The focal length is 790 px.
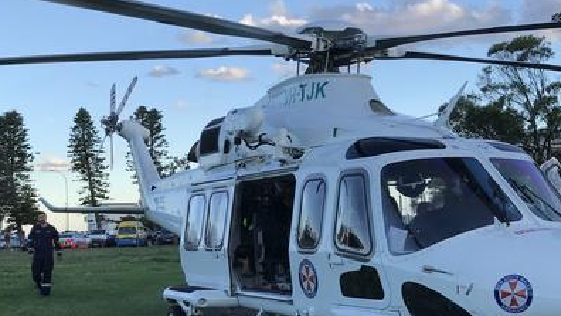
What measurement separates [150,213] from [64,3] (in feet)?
27.2

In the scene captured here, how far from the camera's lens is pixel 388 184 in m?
8.17

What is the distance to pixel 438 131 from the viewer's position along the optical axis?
921cm

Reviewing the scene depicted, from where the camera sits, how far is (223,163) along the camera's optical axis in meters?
11.3

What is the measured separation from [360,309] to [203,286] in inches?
154

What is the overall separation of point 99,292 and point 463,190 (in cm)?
1099

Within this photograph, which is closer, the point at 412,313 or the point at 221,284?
the point at 412,313

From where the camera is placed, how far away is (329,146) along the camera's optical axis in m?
9.45

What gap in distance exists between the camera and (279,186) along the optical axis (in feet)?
35.0

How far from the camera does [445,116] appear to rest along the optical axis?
10.1m

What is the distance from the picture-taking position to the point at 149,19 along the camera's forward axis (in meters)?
8.32

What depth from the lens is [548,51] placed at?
43.1 meters

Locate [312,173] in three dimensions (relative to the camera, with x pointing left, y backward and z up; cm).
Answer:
(-37, -925, -18)

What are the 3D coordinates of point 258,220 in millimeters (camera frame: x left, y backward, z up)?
(307, -10978, -869)

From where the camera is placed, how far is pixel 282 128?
10389 millimetres

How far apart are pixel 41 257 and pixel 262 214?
7.38 meters

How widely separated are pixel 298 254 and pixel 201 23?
2.88 meters

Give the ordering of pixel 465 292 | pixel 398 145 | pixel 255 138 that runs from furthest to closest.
pixel 255 138
pixel 398 145
pixel 465 292

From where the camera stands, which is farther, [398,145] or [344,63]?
[344,63]

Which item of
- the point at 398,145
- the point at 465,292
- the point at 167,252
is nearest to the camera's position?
the point at 465,292

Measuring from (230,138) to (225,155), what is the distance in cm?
44

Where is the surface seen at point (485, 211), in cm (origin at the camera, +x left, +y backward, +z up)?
(-197, -761, -52)

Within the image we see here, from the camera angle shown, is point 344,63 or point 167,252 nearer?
point 344,63
